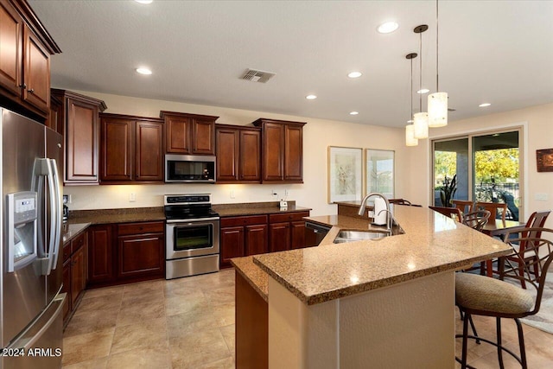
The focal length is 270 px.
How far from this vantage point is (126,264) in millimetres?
3521

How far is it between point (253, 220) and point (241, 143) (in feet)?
4.26

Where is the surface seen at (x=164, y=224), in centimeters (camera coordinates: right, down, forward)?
(-156, 55, 372)

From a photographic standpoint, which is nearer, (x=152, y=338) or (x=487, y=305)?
(x=487, y=305)

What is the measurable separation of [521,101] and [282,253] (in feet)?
17.6

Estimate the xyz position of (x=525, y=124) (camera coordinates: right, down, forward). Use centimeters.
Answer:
(441, -107, 471)

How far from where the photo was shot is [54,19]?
83.7 inches

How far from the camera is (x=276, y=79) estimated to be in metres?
3.38

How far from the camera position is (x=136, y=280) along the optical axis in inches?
143

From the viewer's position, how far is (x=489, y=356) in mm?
2100

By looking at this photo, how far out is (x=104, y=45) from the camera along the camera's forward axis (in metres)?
2.52

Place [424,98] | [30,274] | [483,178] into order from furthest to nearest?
[483,178] → [424,98] → [30,274]

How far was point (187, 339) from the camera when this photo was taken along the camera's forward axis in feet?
7.86

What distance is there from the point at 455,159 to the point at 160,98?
6.04m

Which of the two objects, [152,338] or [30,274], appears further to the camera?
[152,338]

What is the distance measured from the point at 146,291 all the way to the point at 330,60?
3.52m

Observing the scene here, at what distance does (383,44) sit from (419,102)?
2274 mm

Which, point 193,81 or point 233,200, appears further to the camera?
point 233,200

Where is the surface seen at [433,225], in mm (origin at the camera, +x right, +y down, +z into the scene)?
(1165, 308, 1980)

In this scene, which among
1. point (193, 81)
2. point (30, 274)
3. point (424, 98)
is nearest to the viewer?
point (30, 274)

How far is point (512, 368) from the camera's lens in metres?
1.96

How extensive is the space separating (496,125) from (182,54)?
225 inches

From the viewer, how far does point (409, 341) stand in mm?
1062
